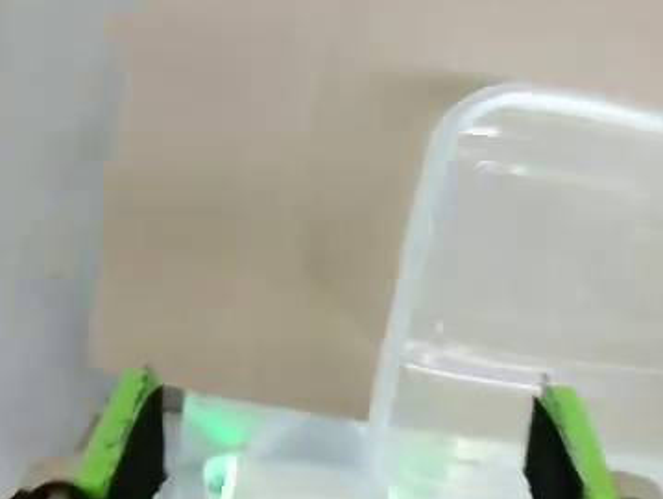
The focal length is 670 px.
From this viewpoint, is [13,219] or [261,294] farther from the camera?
[13,219]

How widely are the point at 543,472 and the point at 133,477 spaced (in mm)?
80

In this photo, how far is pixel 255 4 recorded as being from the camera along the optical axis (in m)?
0.341

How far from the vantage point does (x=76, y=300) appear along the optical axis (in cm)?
134.6

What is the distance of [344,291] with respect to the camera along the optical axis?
1.278 ft

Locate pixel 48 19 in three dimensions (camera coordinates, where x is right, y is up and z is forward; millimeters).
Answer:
(-547, 444, 1168)

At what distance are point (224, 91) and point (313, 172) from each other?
6.6cm

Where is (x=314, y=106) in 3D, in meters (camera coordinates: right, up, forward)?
(-0.009, 0.078, 0.358)

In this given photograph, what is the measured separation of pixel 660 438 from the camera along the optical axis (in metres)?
0.433

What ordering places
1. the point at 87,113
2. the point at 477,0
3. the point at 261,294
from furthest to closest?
the point at 87,113 > the point at 261,294 > the point at 477,0

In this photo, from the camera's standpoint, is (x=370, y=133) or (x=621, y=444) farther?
(x=621, y=444)

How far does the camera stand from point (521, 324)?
0.400 m

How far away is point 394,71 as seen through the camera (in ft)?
1.160

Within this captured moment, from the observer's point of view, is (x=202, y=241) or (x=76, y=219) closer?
(x=202, y=241)

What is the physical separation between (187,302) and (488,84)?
213 millimetres

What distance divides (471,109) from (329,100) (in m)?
0.079

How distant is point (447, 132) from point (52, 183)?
110.2 centimetres

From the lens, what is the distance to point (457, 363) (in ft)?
1.333

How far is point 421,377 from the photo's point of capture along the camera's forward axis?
0.408 meters

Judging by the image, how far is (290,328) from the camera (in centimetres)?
39.5

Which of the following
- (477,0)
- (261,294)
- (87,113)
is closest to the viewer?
(477,0)

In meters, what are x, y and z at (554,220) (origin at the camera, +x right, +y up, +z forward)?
(0.132, 0.016, 0.381)

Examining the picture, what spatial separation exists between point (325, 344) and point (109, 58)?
3.266 ft
